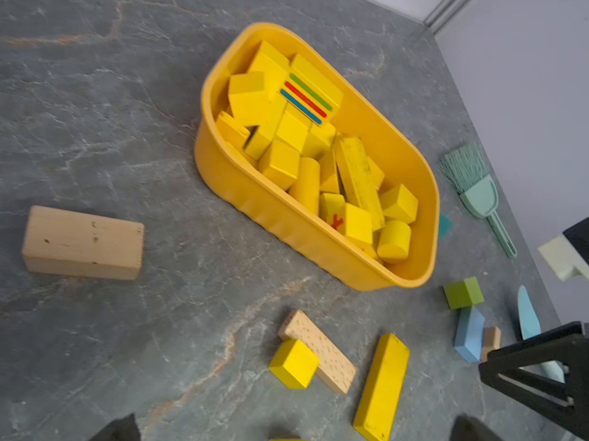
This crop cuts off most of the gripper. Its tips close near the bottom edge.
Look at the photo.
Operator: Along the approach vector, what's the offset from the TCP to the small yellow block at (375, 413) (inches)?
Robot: 5.1 inches
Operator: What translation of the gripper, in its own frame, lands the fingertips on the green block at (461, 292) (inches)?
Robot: Right by 8.4 inches; down by 5.0 inches; forward by 10.5 inches
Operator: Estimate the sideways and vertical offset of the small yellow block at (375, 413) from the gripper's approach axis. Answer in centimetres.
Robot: Right by 7.8 centimetres; down by 15.3 centimetres
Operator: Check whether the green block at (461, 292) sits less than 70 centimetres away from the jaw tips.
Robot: Yes
